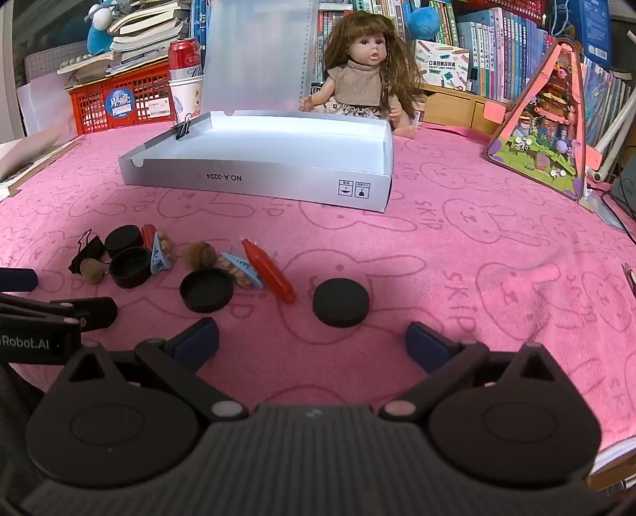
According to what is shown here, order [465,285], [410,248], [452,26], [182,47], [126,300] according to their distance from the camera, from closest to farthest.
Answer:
1. [126,300]
2. [465,285]
3. [410,248]
4. [182,47]
5. [452,26]

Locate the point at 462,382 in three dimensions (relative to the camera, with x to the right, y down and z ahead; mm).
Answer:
(40, 35, 67)

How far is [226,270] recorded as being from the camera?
182 mm

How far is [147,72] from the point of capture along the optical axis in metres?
0.494

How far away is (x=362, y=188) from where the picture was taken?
244 millimetres

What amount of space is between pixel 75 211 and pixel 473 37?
746 millimetres

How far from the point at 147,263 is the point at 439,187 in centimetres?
30.0

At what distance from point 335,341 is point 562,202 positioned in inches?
16.27

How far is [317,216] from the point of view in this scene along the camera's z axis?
0.248 metres

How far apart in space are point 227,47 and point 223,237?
0.484 metres

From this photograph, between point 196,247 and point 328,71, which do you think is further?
point 328,71

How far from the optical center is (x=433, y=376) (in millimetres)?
69

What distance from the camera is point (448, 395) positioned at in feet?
0.206

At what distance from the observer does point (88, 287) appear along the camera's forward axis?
171mm

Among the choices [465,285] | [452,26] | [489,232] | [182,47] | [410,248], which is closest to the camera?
[465,285]

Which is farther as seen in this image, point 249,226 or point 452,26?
point 452,26

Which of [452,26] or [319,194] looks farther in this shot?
[452,26]

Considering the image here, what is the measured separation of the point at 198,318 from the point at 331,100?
19.01 inches

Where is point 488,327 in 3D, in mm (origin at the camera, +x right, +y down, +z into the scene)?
(110, 47, 160)

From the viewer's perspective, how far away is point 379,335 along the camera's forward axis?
158mm

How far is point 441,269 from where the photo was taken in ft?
0.661

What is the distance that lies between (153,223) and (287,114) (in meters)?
0.292

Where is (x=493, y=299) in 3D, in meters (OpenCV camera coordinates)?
(0.124, 0.033, 0.177)
